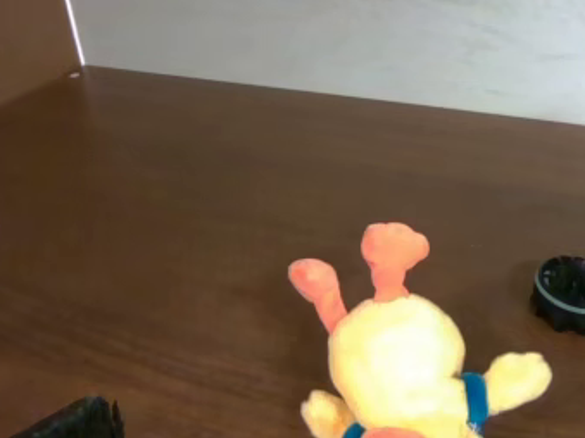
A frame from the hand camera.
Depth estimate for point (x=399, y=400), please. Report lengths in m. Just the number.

0.237

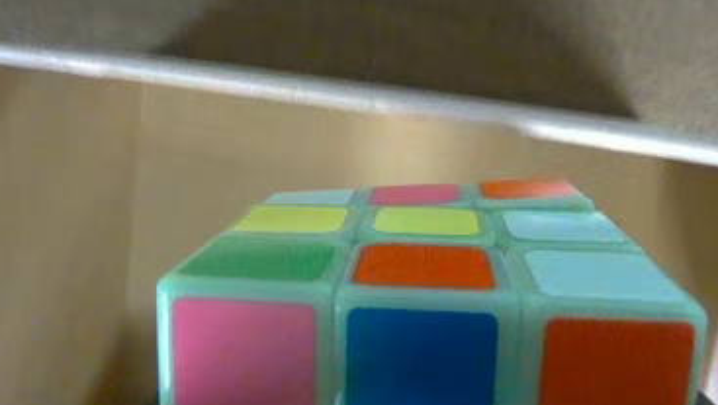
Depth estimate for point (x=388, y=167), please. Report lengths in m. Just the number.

0.234

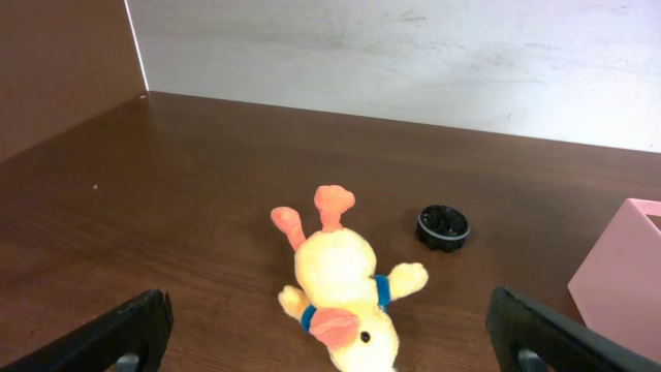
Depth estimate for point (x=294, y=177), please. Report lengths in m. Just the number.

0.452

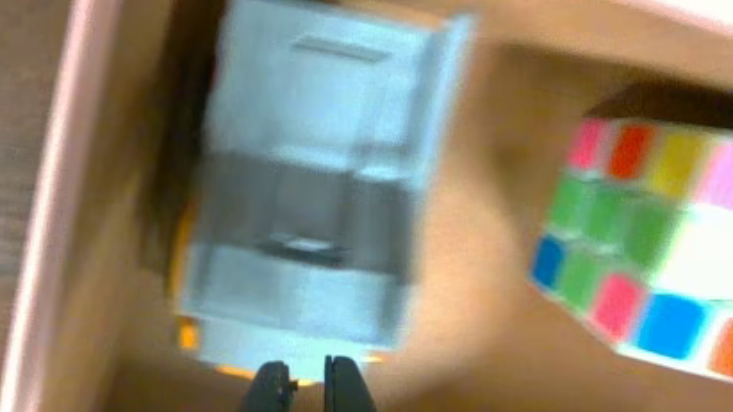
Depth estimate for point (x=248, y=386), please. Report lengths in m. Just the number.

0.199

